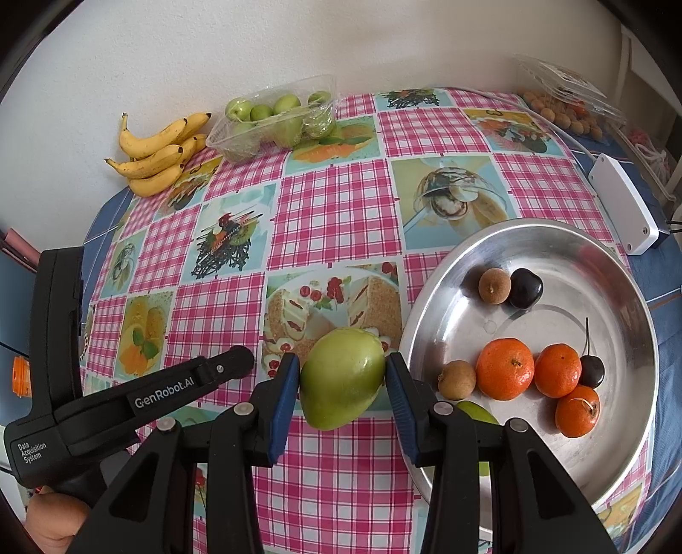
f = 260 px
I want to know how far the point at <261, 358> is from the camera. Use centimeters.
about 20.5 centimetres

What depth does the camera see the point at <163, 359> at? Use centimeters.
about 23.1 centimetres

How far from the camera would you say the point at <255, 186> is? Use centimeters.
about 29.1 centimetres

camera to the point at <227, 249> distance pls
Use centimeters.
about 26.5 centimetres

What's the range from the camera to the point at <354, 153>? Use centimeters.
about 27.2 centimetres

